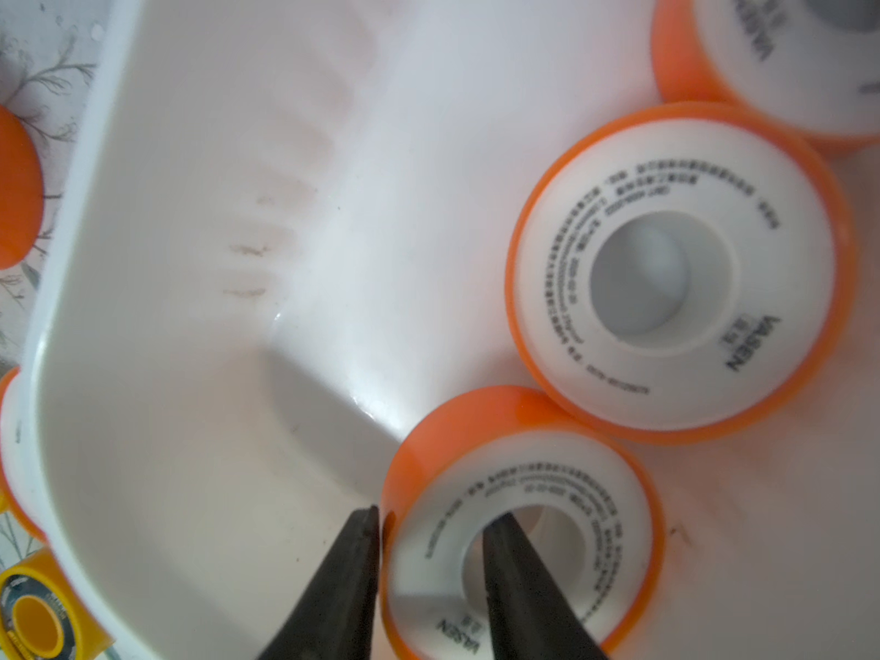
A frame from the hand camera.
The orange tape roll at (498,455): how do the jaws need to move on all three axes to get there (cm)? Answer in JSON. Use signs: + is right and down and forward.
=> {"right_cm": 1.4, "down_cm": -2.9, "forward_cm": -0.4}
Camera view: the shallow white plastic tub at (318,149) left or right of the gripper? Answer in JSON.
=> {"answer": "left"}
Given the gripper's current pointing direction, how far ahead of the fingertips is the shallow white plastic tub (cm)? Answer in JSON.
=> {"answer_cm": 6.4}
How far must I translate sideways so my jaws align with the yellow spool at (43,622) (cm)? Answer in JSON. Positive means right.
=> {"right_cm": -17.1}
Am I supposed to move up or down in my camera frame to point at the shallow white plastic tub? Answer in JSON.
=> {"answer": "up"}
